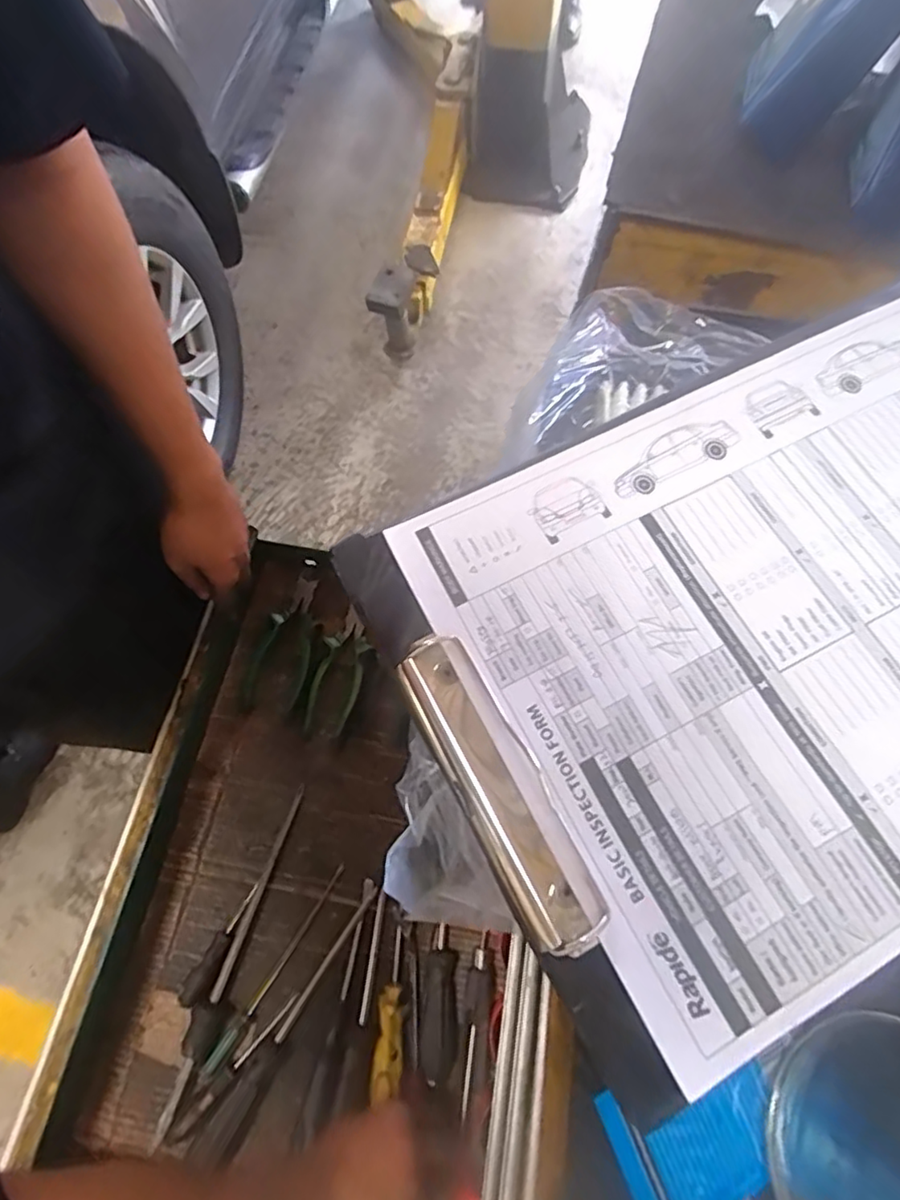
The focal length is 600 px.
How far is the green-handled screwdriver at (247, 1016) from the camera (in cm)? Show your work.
Opposite edges: (343, 864), (201, 1086)
Real size across the view ≈ 24.0 cm
Size in pixels = √((343 - 201)² + (1086 - 864)²) = 264 px
Depth = focal length × real size / size in pixels = 600 × 24.0 / 264 = 54.5 cm
